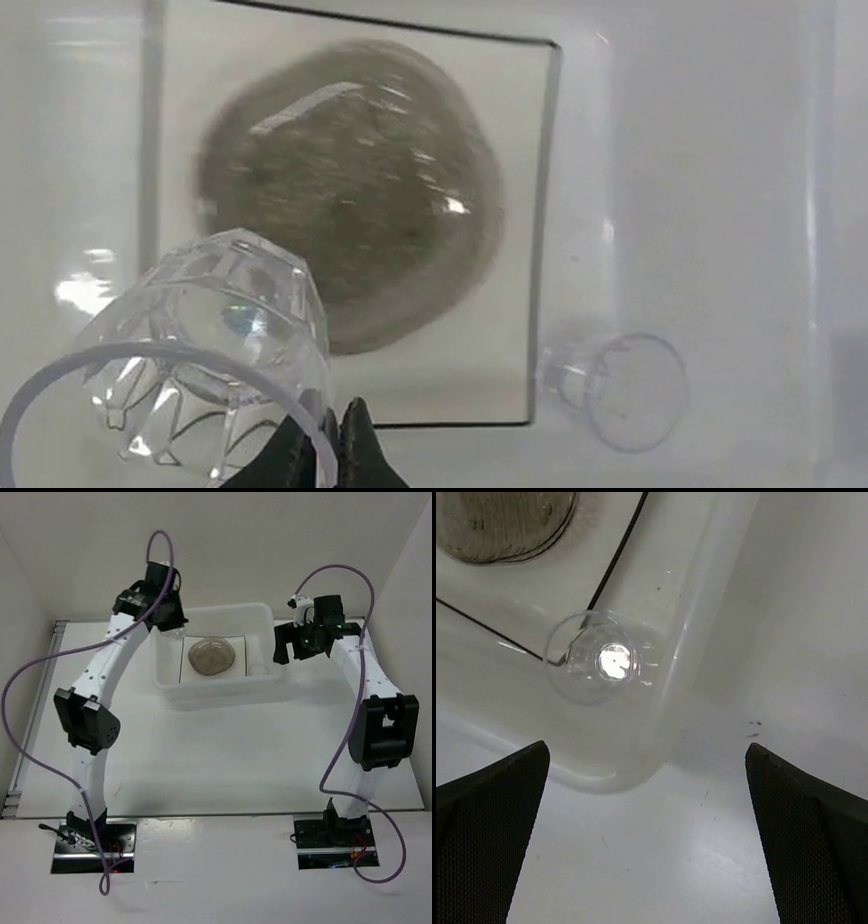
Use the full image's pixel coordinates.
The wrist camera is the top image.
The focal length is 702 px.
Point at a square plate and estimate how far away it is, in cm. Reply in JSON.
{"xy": [529, 164], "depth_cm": 40.5}
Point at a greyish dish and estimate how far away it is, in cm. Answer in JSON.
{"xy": [351, 192], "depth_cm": 36.8}
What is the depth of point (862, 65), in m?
0.49
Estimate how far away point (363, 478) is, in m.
0.10
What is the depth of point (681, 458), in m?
0.47
